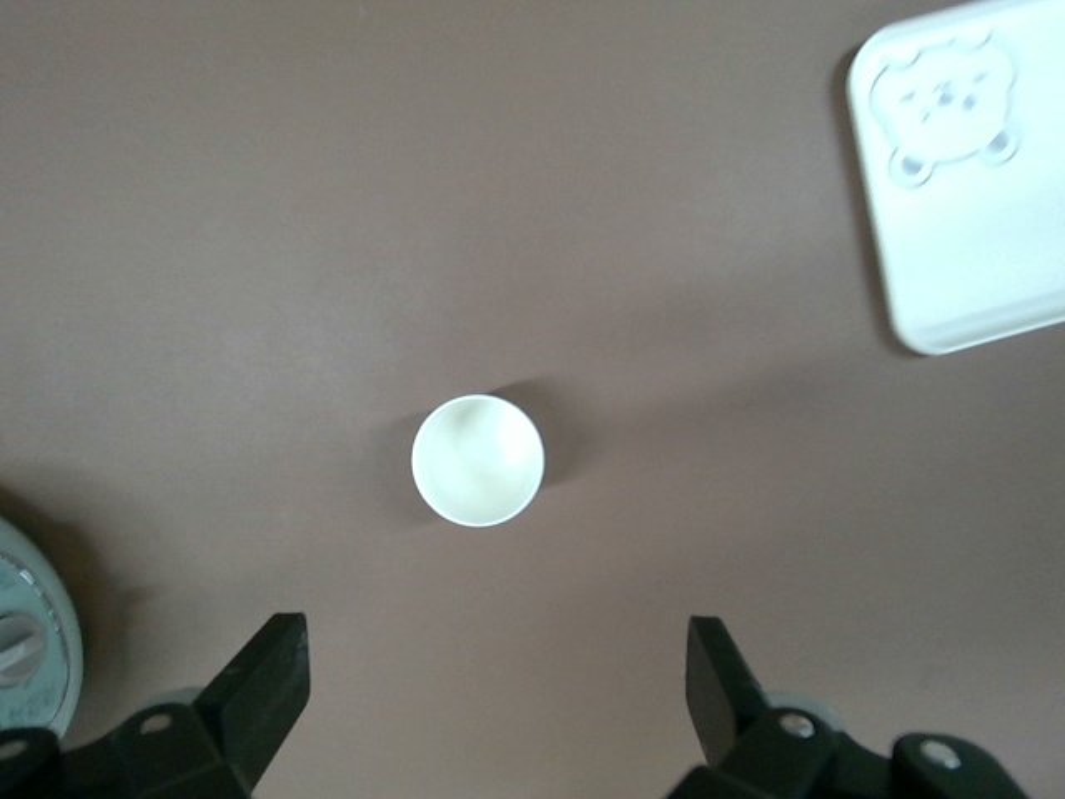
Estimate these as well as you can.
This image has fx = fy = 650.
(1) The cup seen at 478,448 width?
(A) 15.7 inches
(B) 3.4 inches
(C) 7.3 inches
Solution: B
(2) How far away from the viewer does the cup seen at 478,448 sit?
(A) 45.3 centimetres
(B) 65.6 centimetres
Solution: A
